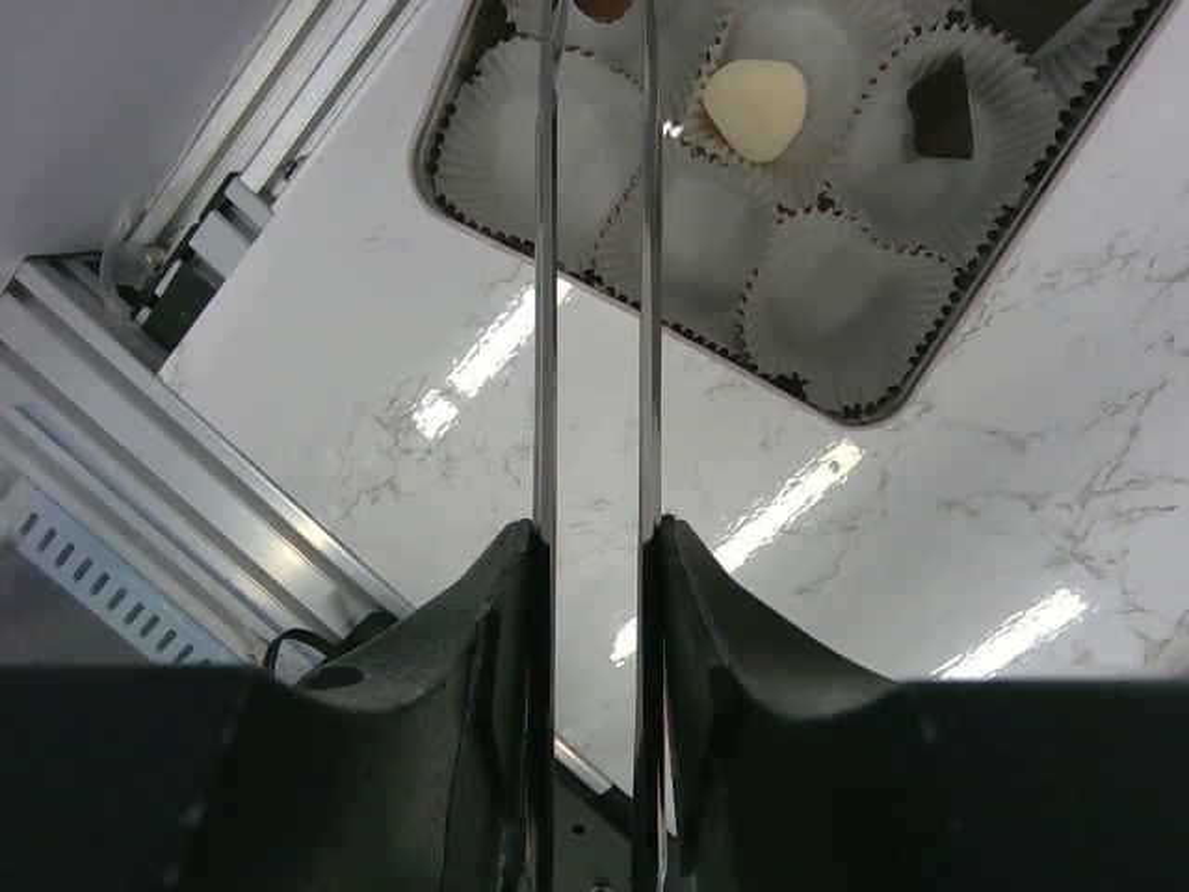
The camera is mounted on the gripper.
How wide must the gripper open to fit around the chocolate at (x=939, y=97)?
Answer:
Approximately 18 millimeters.
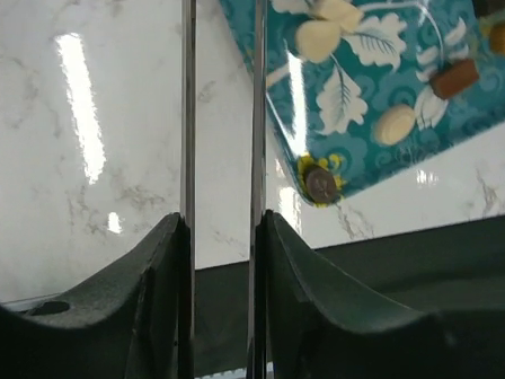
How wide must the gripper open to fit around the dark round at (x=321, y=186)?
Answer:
Approximately 27 millimeters.
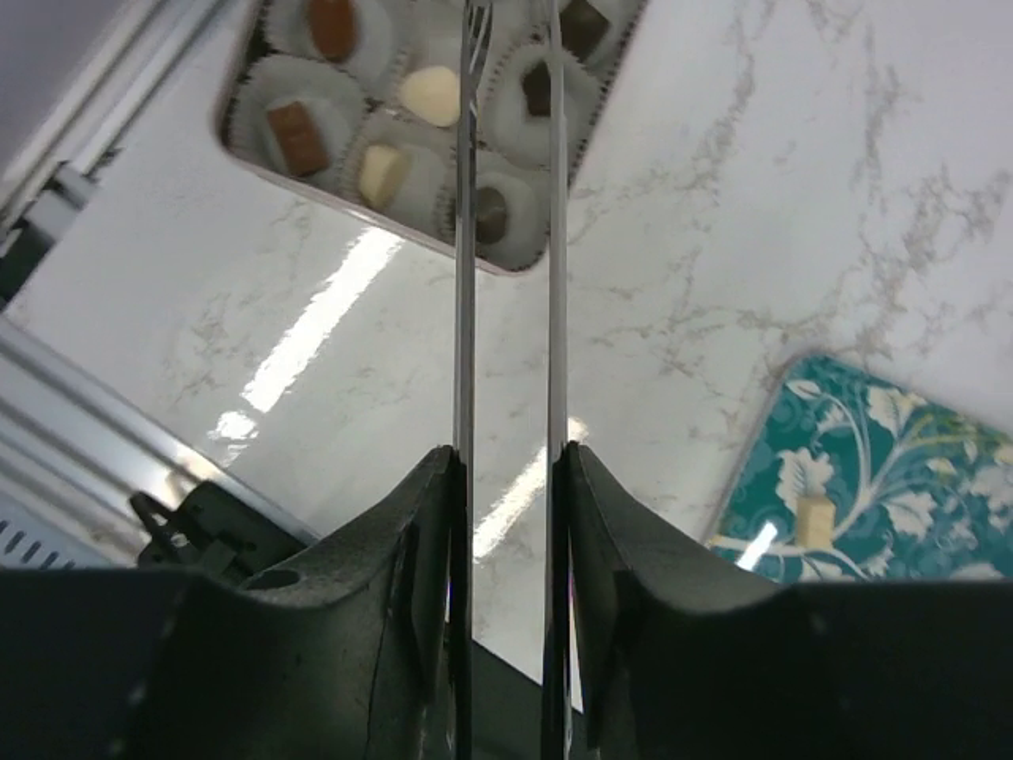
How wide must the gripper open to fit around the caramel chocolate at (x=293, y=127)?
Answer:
Approximately 23 millimeters.
